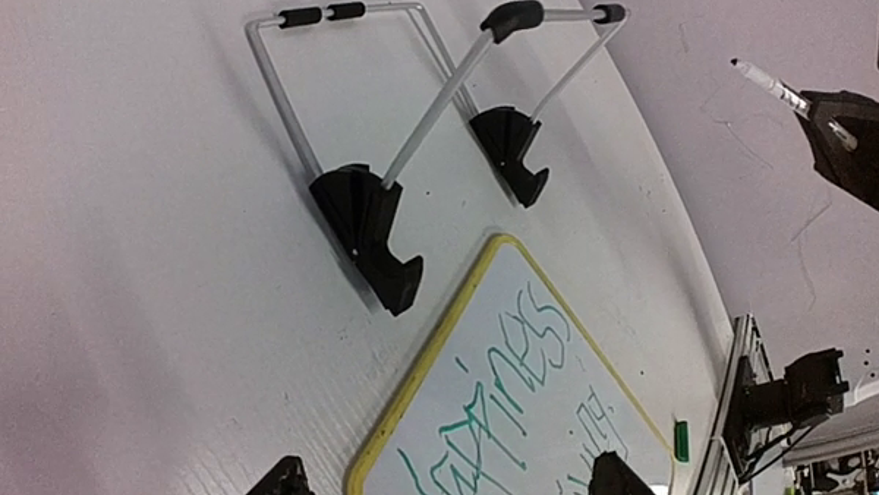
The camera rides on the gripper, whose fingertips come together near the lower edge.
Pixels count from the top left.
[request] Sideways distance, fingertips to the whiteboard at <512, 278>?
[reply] right: 1.4 inches
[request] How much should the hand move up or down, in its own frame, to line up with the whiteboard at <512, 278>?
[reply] down: 3.3 inches
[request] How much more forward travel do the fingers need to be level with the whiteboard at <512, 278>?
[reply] roughly 8.5 inches
